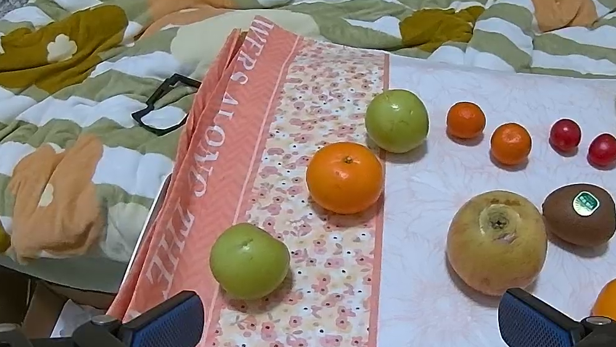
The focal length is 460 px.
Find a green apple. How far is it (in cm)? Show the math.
Location: (250, 262)
Endpoints: (221, 234), (275, 289)
Size in the image = √((275 - 221)² + (289 - 234)²) = 77 px
Physical size ≈ 5.0 cm
Depth = focal length × physical size / size in the image = 460 × 5.0 / 77 = 29.9 cm
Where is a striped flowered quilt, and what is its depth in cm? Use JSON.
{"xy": [17, 147], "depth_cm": 67.8}
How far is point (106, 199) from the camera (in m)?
0.622
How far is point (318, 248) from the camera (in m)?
0.342
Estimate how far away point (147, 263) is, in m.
0.285
